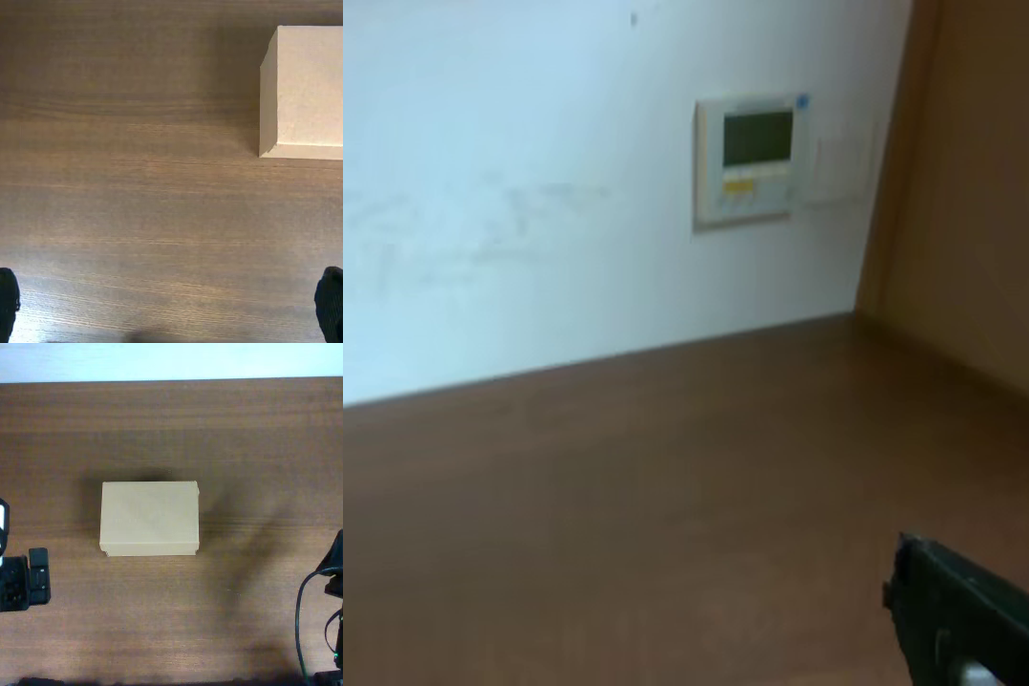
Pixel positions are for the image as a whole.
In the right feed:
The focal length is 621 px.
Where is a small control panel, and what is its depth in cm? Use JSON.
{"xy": [755, 157], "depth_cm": 64.8}
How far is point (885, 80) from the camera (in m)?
0.67
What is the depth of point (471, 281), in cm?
61.5
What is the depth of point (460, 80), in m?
0.54
